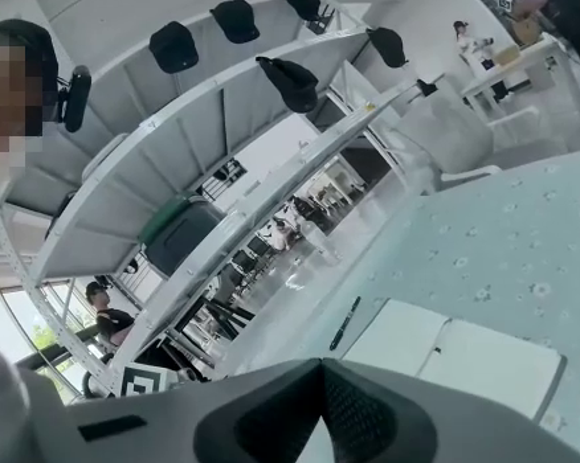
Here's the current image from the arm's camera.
depth reading for pixel x=244, y=278: 5.3 m
depth reading for pixel x=205, y=302: 1.7 m
depth reading for pixel x=446, y=335: 0.2 m
depth reading for pixel x=319, y=138: 0.7 m
